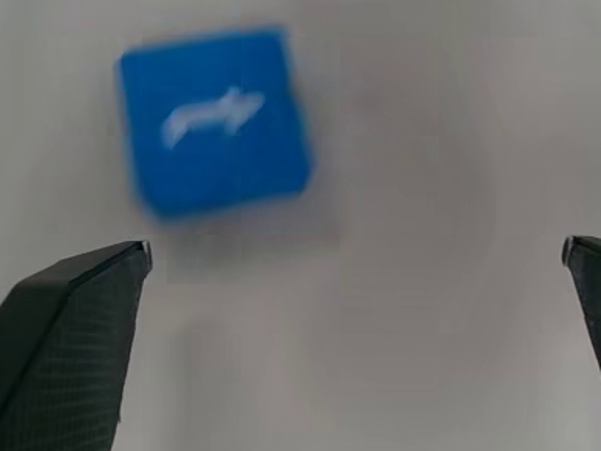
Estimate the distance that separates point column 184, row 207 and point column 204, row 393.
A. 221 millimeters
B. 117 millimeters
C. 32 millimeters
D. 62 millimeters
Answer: C.
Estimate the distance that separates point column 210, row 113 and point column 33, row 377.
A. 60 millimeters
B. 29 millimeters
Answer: A.
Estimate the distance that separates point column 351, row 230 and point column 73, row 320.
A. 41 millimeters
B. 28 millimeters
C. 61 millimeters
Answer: C.
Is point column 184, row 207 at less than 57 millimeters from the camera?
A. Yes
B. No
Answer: B.
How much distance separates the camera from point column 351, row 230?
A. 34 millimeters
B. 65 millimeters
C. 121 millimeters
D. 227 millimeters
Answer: C.
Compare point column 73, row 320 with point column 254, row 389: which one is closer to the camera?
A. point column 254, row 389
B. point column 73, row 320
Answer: B.
